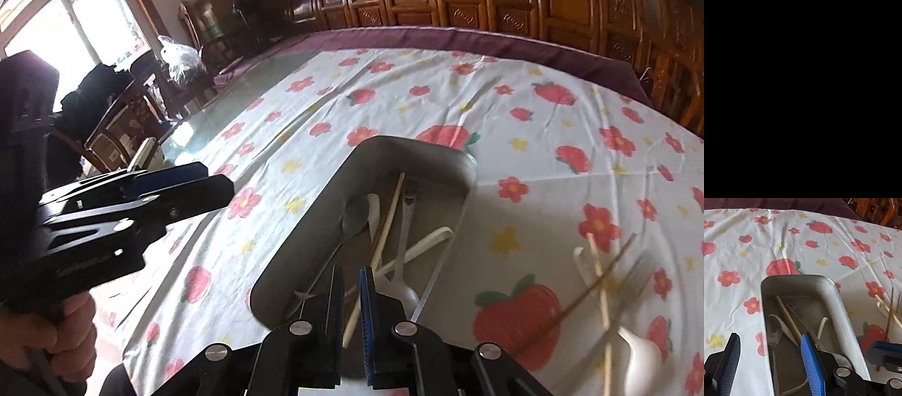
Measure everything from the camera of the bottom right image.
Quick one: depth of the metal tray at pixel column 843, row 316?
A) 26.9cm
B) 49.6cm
A
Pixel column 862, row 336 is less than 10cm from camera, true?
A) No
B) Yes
A
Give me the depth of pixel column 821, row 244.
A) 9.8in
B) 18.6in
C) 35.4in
B
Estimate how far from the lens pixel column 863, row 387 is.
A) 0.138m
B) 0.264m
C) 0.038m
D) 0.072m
D
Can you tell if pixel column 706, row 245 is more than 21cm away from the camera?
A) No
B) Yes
B
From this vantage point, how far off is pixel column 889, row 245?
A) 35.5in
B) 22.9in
B
